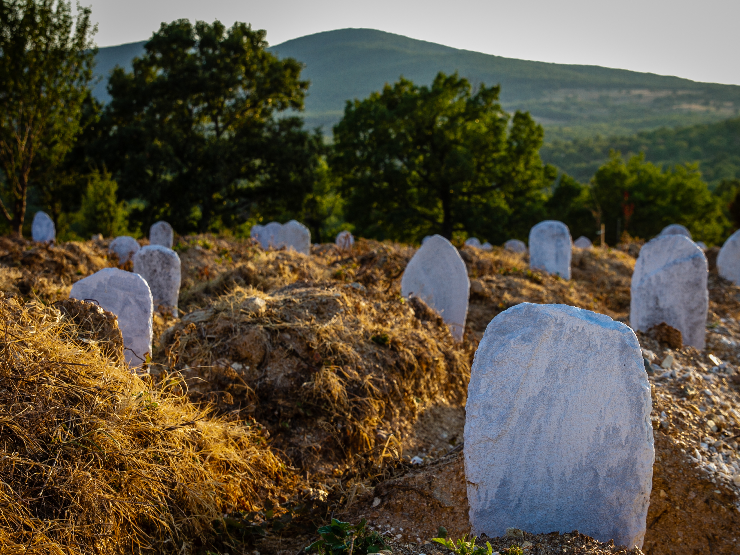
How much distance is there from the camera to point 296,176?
20.7 m

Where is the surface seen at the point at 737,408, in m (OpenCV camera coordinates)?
(2.78, 0.99, 4.27)

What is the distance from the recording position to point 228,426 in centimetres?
341

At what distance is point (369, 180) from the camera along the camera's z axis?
863 inches

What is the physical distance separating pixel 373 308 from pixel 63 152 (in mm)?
16584

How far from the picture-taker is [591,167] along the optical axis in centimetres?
6335

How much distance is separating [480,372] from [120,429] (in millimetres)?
1657

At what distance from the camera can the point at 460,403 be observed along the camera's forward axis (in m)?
4.89

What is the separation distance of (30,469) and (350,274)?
4786mm

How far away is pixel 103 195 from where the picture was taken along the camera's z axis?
18.1 m

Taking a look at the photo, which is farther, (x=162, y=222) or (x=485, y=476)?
(x=162, y=222)

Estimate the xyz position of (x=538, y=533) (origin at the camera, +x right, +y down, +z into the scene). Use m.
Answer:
(0.74, 1.12, 2.50)

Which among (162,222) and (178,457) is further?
(162,222)

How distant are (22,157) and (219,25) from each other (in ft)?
28.6

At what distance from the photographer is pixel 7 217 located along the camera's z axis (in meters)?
17.2

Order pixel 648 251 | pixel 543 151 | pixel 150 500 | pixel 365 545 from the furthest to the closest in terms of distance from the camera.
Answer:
1. pixel 543 151
2. pixel 648 251
3. pixel 150 500
4. pixel 365 545

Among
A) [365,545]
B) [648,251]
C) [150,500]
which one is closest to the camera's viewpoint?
[365,545]

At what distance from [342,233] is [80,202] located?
49.5 ft

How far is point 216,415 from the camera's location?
3.57 meters

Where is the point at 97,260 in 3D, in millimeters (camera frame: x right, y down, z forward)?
(-4034, -246, 8553)

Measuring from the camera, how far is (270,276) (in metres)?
7.00

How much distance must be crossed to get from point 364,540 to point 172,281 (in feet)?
14.6

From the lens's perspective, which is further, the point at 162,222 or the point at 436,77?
the point at 436,77
